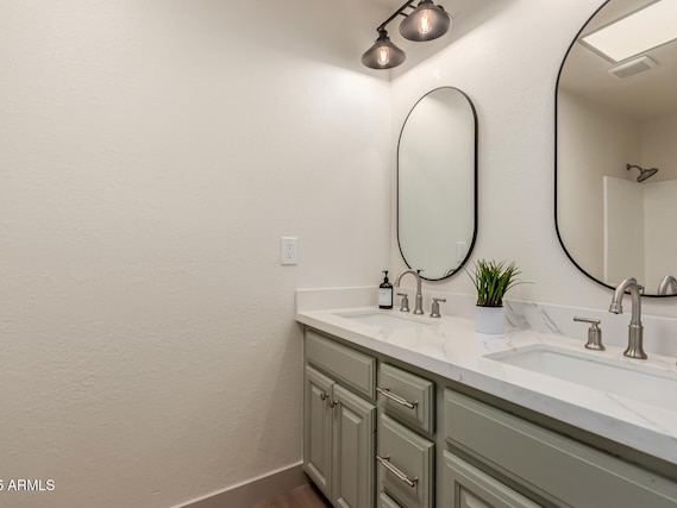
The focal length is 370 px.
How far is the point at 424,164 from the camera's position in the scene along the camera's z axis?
1862mm

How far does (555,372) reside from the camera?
1.11 meters

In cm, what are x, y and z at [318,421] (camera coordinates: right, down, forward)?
(-9, 74, 161)

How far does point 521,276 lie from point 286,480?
55.1 inches

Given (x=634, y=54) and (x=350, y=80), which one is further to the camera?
(x=350, y=80)

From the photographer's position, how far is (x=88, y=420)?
1.38m

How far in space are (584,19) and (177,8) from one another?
1.55 m

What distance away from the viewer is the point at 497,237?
1.48 m

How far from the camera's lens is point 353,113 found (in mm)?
1952

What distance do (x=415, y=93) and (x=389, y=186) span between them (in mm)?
502

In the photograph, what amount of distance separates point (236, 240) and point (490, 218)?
3.63 feet

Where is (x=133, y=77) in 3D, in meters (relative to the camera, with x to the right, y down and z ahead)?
(-0.80, -0.69, 1.46)

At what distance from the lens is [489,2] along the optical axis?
1530mm

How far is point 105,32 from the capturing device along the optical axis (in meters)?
1.41

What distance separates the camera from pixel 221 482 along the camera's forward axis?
160 cm

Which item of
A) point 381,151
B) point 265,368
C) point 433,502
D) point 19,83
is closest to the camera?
point 433,502

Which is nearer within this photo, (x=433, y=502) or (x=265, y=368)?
(x=433, y=502)

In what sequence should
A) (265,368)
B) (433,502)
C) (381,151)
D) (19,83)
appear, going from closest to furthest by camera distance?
(433,502), (19,83), (265,368), (381,151)

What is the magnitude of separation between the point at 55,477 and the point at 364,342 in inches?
47.2

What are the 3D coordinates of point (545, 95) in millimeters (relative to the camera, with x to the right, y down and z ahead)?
(760, -579, 1310)

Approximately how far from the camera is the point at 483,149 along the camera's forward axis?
1.55 metres

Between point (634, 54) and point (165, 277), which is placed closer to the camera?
point (634, 54)

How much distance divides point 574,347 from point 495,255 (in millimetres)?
494
